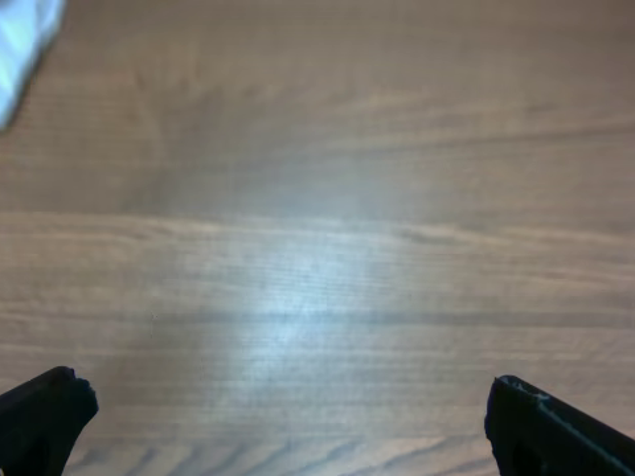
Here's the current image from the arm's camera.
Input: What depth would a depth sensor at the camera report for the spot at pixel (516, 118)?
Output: 411 millimeters
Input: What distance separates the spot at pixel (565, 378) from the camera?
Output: 356 millimeters
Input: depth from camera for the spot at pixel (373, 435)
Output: 314 millimeters
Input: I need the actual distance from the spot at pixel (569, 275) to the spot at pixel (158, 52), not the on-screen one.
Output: 398 millimeters
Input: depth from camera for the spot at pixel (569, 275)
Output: 381 millimeters
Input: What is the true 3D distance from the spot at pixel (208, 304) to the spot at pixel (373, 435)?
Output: 153 millimeters
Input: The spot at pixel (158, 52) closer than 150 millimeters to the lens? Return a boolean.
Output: false
